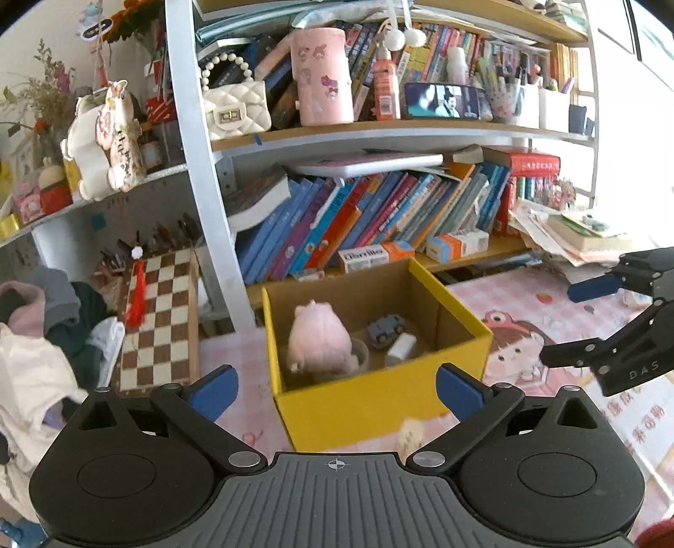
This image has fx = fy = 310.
what depth is the yellow cardboard box at <379, 405> at
(in mm) Answer in JSON.
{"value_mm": 312}

Find the real distance, not the image one, between point <580, 237> and the grey toy car at <384, 330>. (in mm) Answer in JSON.
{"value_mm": 462}

Tell me the distance between the yellow cardboard box at <379, 405> and the white charger at <401, 347>. (in mm) Answer in JSON.
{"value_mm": 121}

I want to know how far the grey toy car at <384, 330> is from the camera. (in mm) Answer in JSON.
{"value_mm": 456}

Determine the distance from the chessboard at <158, 321> to the pink plush pig at <320, 342>. (in mm) Answer in JSON.
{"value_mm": 276}

